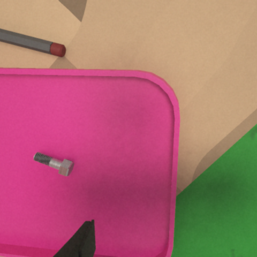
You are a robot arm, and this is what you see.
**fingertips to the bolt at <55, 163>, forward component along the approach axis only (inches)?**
3.6 inches

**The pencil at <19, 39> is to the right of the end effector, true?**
no

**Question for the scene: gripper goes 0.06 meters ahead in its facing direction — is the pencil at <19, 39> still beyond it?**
yes

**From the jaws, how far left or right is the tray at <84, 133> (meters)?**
0.069 meters left

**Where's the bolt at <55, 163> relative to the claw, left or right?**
left

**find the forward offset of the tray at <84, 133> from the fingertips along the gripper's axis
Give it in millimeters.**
94 millimeters

